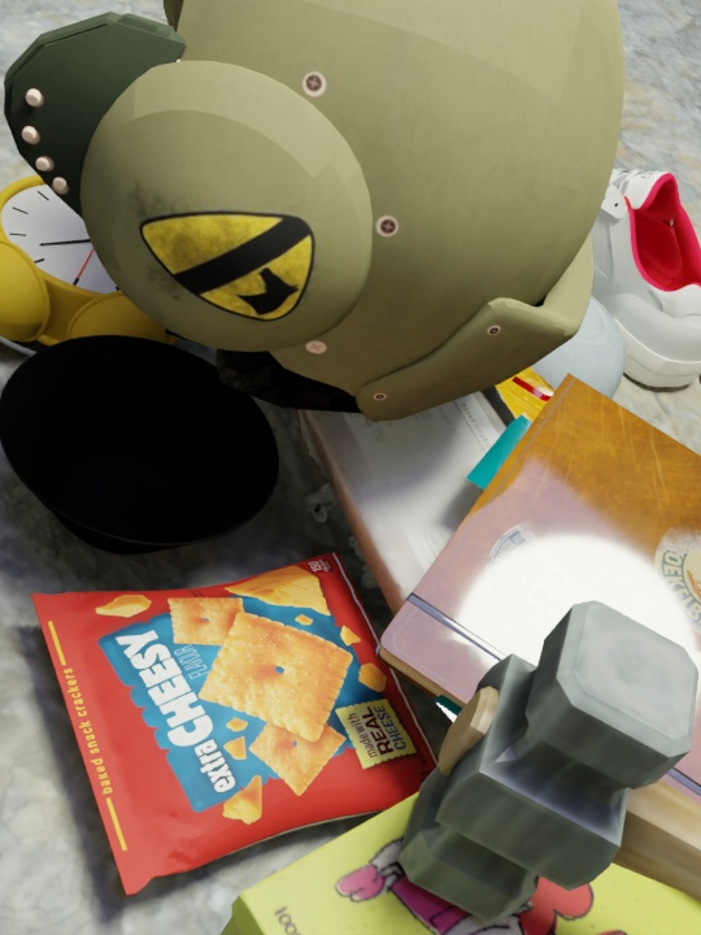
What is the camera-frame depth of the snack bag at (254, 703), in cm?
49.5
